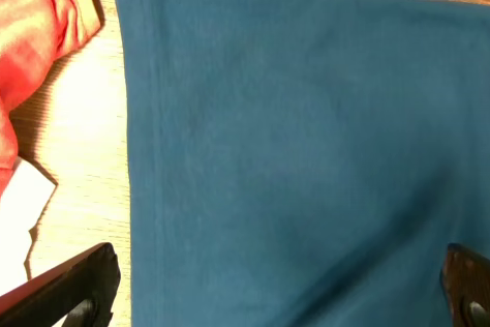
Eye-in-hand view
Compared with the blue cloth @ (368, 125), which side is the red garment @ (24, 11) on in the image, left or right?
left
Tell me if the red garment @ (24, 11) is up or down from the blue cloth @ (368, 125) in this photo.
up
Does moving the gripper forward 10 cm result in the fingertips passing the blue cloth @ (368, 125)? Reply YES or NO.
NO
